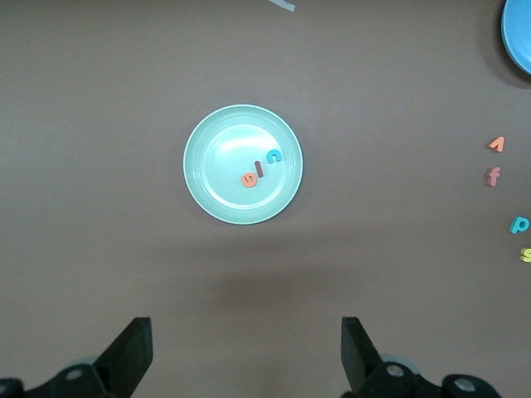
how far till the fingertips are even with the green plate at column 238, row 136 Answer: 0.395 m.
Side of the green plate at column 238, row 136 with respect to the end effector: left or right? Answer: Left.
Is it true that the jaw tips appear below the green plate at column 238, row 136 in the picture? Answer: Yes.
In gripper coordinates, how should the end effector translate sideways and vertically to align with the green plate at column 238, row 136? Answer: 0.040 m to the left, 0.141 m up.
